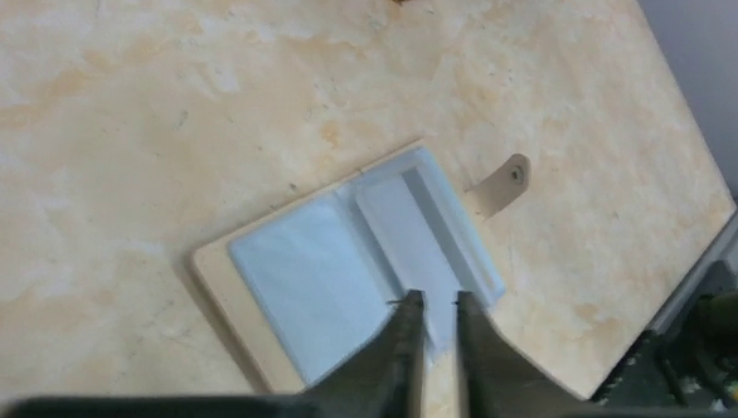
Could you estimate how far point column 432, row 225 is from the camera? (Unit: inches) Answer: ~11.5 inches
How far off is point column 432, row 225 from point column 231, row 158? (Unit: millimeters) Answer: ~109 millimeters
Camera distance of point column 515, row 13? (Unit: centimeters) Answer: ~43.2 centimeters
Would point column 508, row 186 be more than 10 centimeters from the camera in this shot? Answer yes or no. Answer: yes
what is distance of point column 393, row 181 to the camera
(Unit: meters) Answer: ~0.285 meters
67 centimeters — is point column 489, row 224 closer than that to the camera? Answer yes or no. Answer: yes
